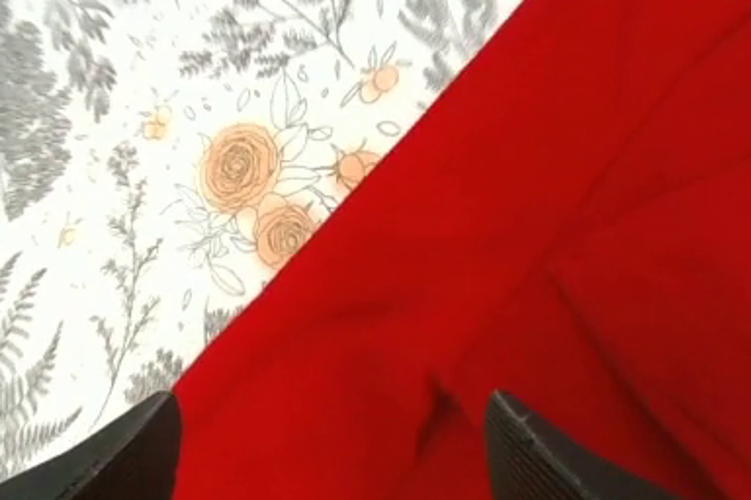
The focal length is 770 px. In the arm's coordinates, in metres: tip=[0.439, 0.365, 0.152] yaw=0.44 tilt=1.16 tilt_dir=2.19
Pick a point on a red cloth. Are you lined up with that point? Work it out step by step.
Red cloth: at (669, 223)
Where the gripper would land, going straight down: (470, 450)
Gap right in the picture ~ 0.067 m
Gap up in the picture ~ 0.068 m
Picture right, in the arm's axes = (cos(yaw), sin(yaw)) = (cos(0.44), sin(0.44)) = (0.905, 0.426)
Picture up, in the arm's axes = (-sin(yaw), cos(yaw)) = (-0.426, 0.905)
Move = gap right * picture right + gap up * picture up = 0.067 * (0.905, 0.426) + 0.068 * (-0.426, 0.905) = (0.032, 0.090) m
Target = tip + move = (0.439, 0.365) + (0.032, 0.090) = (0.471, 0.455) m
Distance to move = sqrt(0.032**2 + 0.090**2) = 0.096 m
Lined up (within 0.02 m)? 0.096 >= 0.02, so no
